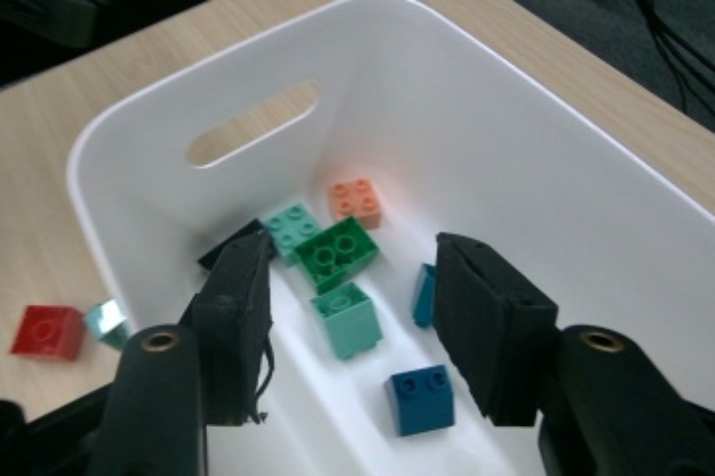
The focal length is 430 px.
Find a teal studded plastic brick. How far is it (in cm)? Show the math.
Position in the image: (342, 306)
Edge pixels: (335, 288), (362, 350)
Apparent size = √((362 - 335)² + (350 - 288)²) = 68 px
Real size ≈ 4.2 cm
Distance = focal length × real size / apparent size = 430 × 4.2 / 68 = 26.6 cm
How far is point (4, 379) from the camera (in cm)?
27.5
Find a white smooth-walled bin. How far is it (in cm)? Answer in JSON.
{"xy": [493, 167], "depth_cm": 22.4}
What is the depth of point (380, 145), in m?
0.29
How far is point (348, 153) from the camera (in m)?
0.30
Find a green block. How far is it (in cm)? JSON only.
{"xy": [292, 227], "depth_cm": 29.0}
